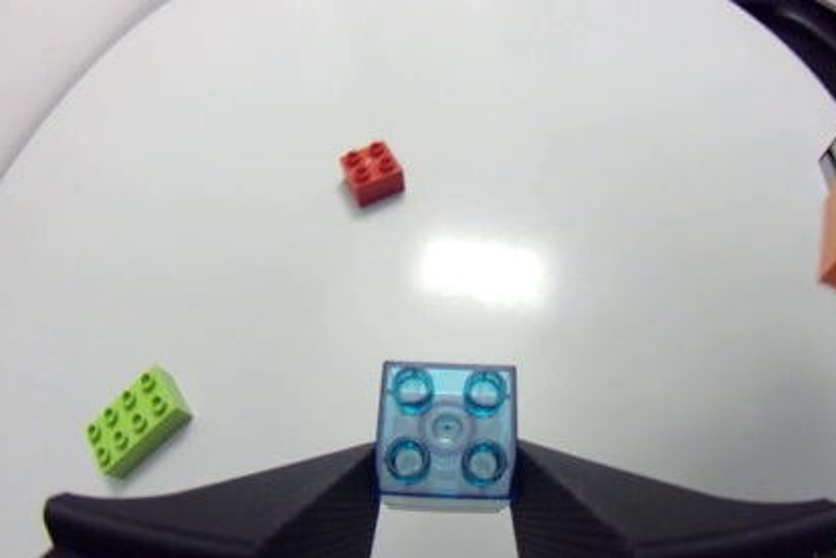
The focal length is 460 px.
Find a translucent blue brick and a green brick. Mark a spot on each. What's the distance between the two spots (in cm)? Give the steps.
Translucent blue brick: at (447, 415), depth ≈ 10.0 cm
Green brick: at (146, 413), depth ≈ 20.5 cm
Gap across the image ≈ 16.0 cm
Depth gap = 20.5 − 10.0 = 10.5 cm
Straight-line distance = √(gap across the image² + depth gap²) = √(16.0² + 10.5²) = 19.1 cm
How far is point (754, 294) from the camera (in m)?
0.25
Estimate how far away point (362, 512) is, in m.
0.08
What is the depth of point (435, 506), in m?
0.10
